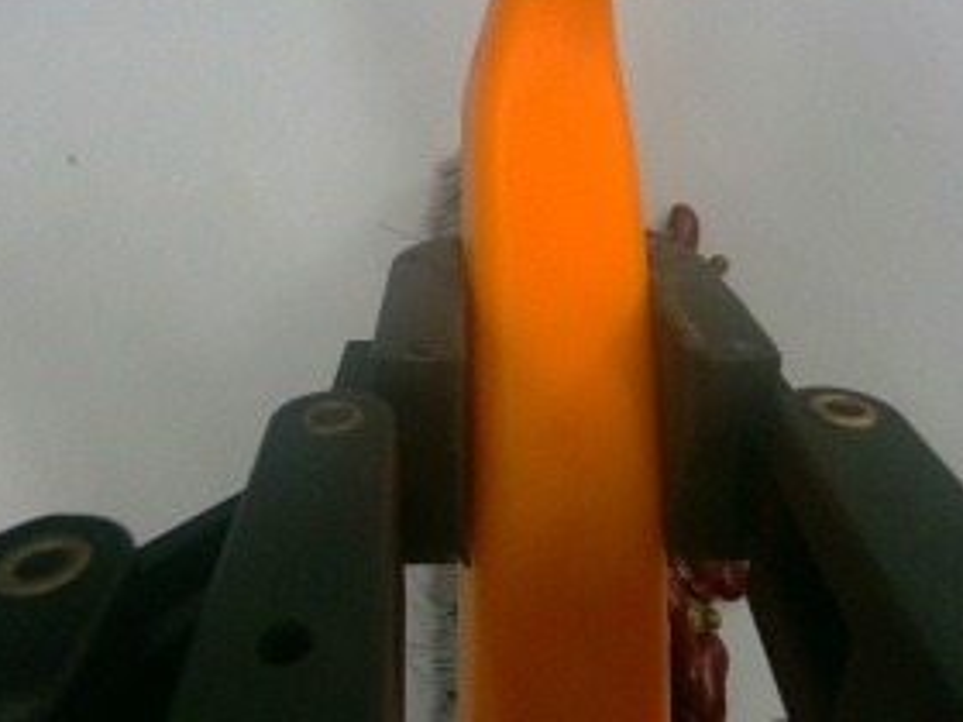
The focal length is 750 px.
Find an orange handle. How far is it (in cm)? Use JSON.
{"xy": [562, 644], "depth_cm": 8.1}
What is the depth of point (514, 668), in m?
0.08
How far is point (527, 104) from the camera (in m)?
0.08
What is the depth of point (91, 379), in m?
0.16
